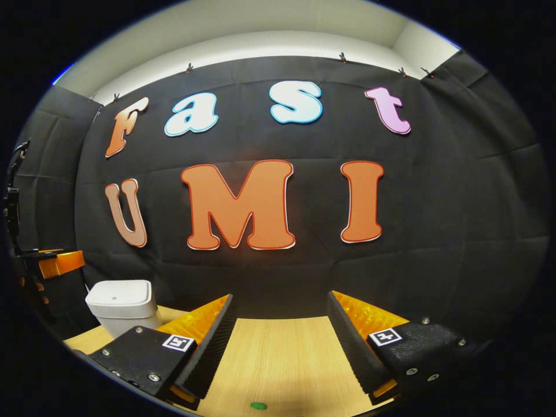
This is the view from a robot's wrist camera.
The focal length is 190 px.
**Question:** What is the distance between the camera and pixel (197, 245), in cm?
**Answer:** 56.5 centimetres.

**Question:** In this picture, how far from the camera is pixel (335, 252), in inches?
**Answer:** 24.9 inches.

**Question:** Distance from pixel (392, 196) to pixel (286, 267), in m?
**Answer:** 0.496 metres.

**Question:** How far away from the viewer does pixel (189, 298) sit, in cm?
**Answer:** 56.1 centimetres.

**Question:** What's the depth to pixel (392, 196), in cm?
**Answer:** 62.3 centimetres.

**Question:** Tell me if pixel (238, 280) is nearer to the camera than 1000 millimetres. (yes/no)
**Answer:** Yes.

